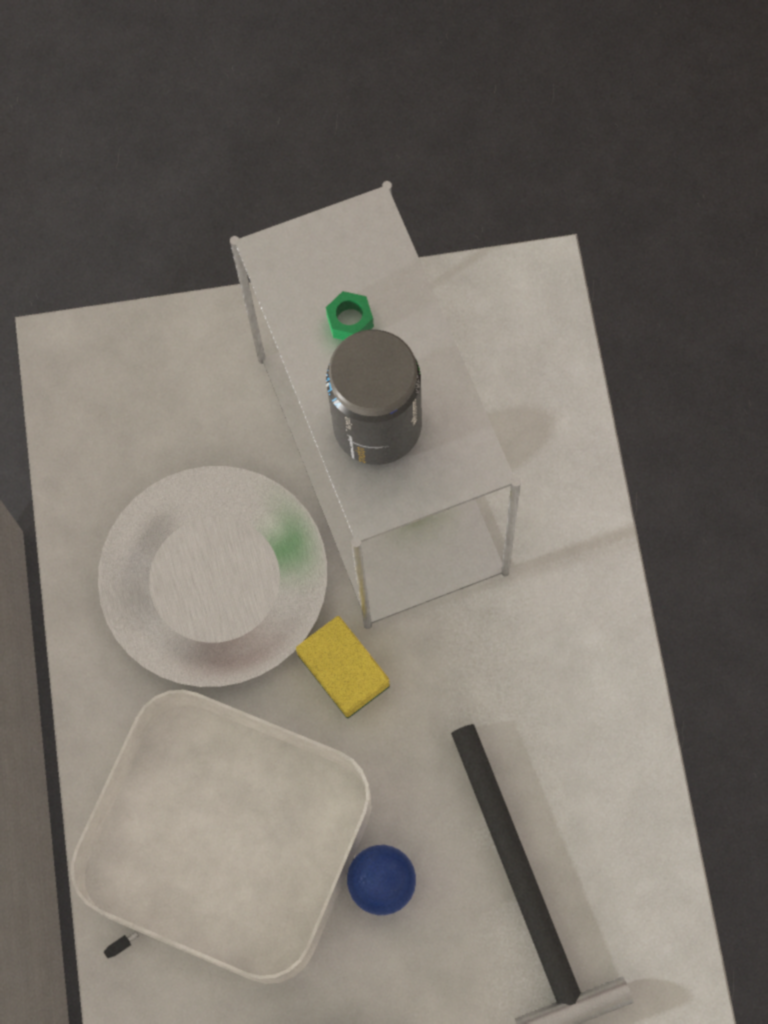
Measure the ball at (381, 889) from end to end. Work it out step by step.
True size ≈ 6.4 cm
Endpoints: (381, 845), (381, 914)
Size in the image = 914 − 845 = 69 px
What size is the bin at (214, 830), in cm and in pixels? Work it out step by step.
True size ≈ 24.9 cm
Endpoints: (105, 784), (341, 885)
Size in the image = √((341 − 105)² + (885 − 784)²) = 257 px
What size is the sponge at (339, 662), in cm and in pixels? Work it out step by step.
True size ≈ 8.8 cm
Endpoints: (316, 632), (370, 701)
Size in the image = √((370 − 316)² + (701 − 632)²) = 88 px
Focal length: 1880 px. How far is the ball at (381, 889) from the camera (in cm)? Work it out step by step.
Distance from the camera = focal length × true size ÷ size in the image = 1880 × 6.4 ÷ 69 = 174.4 cm
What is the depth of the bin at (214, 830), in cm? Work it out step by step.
Distance from the camera = focal length × true size ÷ size in the image = 1880 × 24.9 ÷ 257 = 182.1 cm
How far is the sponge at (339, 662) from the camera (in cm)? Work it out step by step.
Distance from the camera = focal length × true size ÷ size in the image = 1880 × 8.8 ÷ 88 = 188.0 cm
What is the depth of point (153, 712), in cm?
186.7
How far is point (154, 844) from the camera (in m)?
1.852
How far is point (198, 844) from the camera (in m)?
1.851
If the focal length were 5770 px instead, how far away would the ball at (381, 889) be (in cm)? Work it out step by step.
Distance from the camera = focal length × true size ÷ size in the image = 5770 × 6.4 ÷ 69 = 535.2 cm
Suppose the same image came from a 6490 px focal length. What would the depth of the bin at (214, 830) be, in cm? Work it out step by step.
Distance from the camera = focal length × true size ÷ size in the image = 6490 × 24.9 ÷ 257 = 628.8 cm
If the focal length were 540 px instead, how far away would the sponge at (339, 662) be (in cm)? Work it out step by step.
Distance from the camera = focal length × true size ÷ size in the image = 540 × 8.8 ÷ 88 = 54.0 cm
